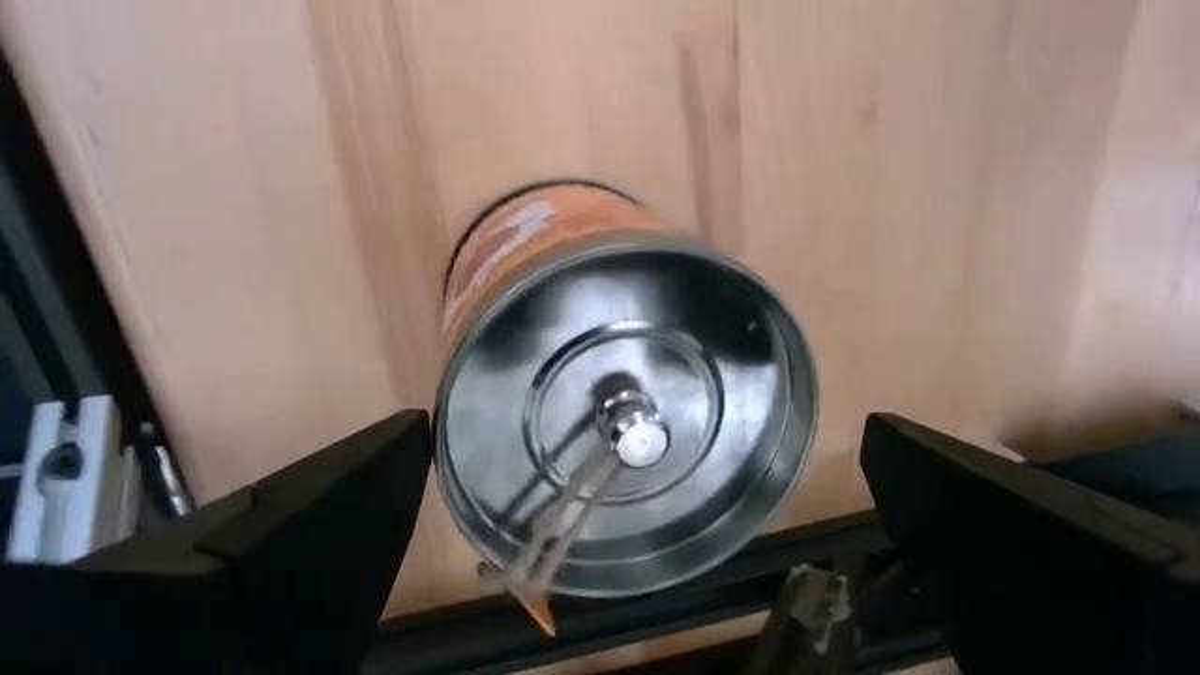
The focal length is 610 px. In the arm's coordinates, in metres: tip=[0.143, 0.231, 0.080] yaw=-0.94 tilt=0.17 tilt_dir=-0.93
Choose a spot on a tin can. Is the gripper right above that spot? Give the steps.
Tin can: at (627, 347)
Spot straight below the gripper: (645, 415)
Offset right in the picture ≈ -0.003 m
Offset up in the picture ≈ 0.012 m
Picture right, in the arm's axes = (cos(yaw), sin(yaw)) = (cos(-0.94), sin(-0.94)) = (0.590, -0.808)
Picture up, in the arm's axes = (-sin(yaw), cos(yaw)) = (0.808, 0.590)
Move = offset right × picture right + offset up × picture up = -0.003 × (0.590, -0.808) + 0.012 × (0.808, 0.590) = (0.008, 0.010) m
Target = tip + move = (0.143, 0.231) + (0.008, 0.010) = (0.151, 0.241) m
Length of the move = √(0.008² + 0.010²) = 0.013 m
Lined up (within 0.02 m)? 0.013 < 0.02, so yes
